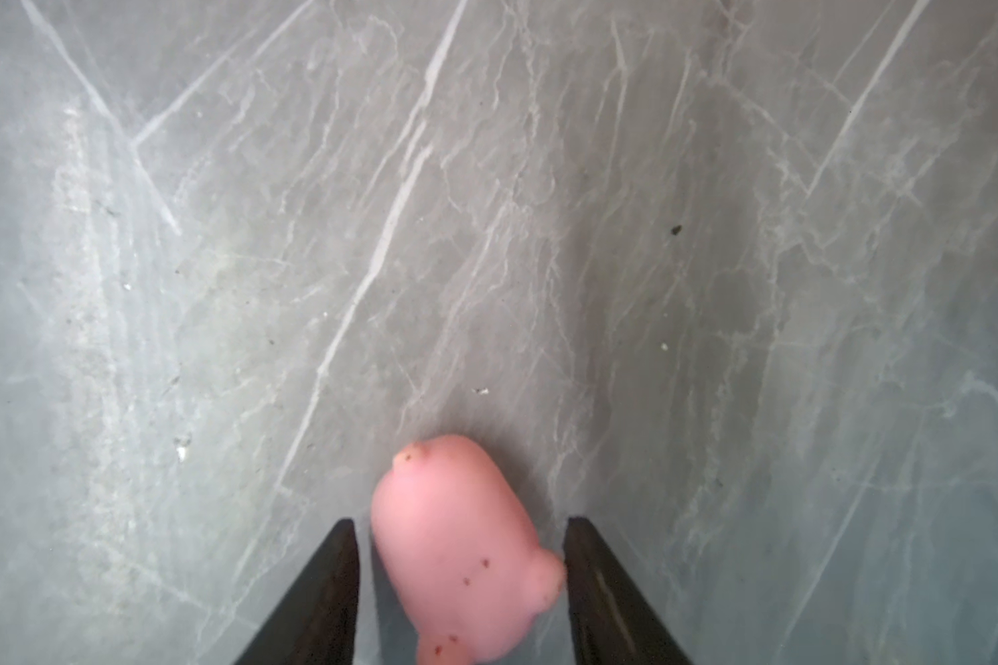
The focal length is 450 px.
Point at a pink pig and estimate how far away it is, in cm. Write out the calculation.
Pixel: (475, 576)
Endpoints: (388, 473), (510, 651)
Span in pixels = sqrt((510 - 388)^2 + (651 - 473)^2) = 216 px
Real span: about 4.1 cm
Distance = focal length * real span / span in pixels = 450 * 4.1 / 216 = 8.5 cm
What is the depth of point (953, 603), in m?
0.142
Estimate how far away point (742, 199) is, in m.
0.132
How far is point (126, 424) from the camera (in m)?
0.099
